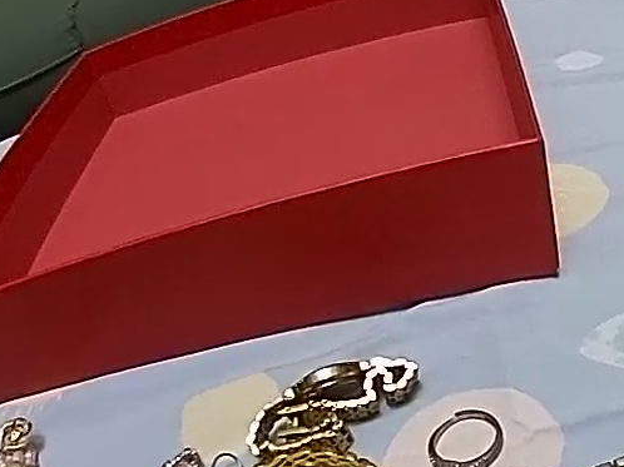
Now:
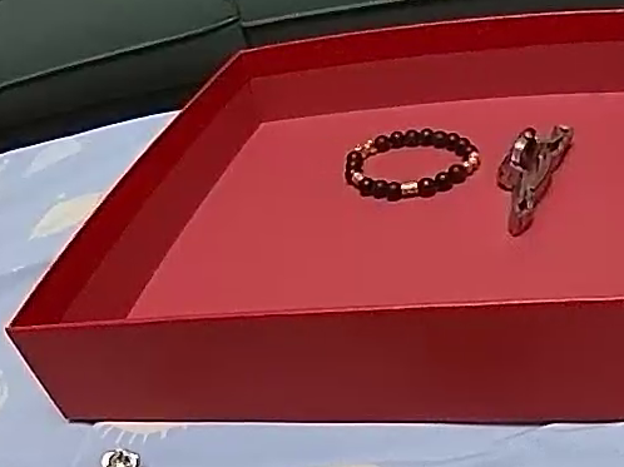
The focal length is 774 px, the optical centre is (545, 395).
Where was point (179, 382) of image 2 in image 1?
[65, 338]
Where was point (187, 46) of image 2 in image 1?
[34, 86]
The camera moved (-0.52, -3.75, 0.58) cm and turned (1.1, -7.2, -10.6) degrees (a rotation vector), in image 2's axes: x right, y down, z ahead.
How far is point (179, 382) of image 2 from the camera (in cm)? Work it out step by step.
Match in image 1: (65, 338)
Lens distortion: too large to triangulate
Depth by eye: about 23.8 cm
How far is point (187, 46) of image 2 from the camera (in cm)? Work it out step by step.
Match in image 1: (34, 86)
Lens distortion: too large to triangulate
Depth by eye: about 89.4 cm
